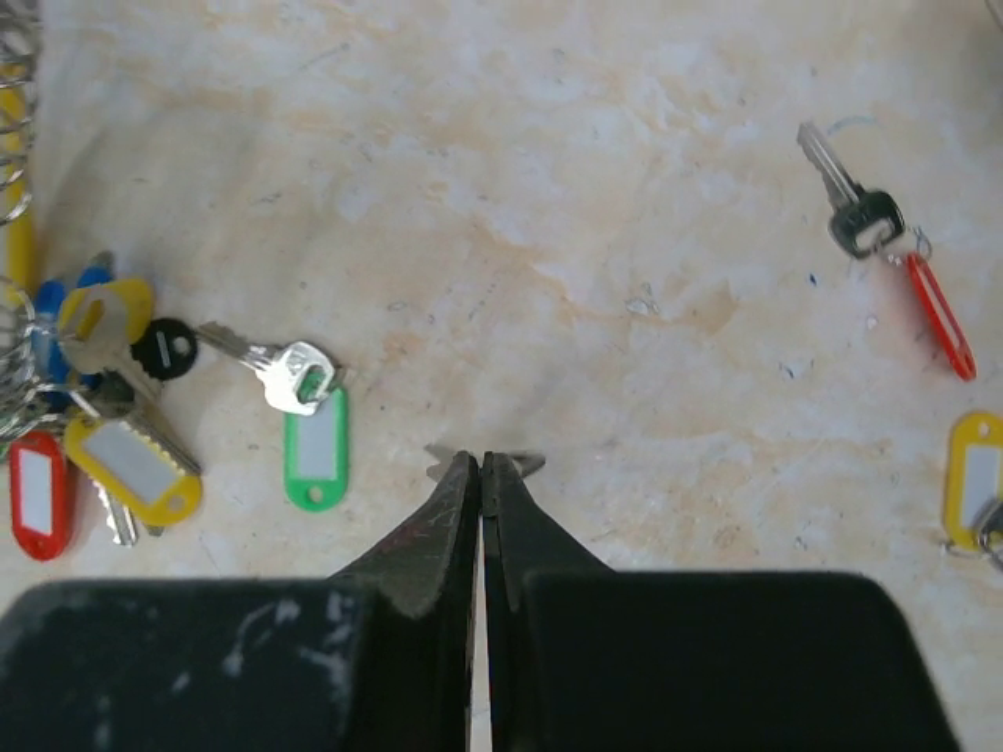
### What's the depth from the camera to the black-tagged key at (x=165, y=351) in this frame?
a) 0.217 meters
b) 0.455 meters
a

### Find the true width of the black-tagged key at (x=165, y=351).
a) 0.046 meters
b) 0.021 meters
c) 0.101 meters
b

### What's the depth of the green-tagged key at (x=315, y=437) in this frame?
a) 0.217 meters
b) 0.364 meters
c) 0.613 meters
a

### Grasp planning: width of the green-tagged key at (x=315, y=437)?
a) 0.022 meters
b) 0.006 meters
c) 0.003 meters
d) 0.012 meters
a

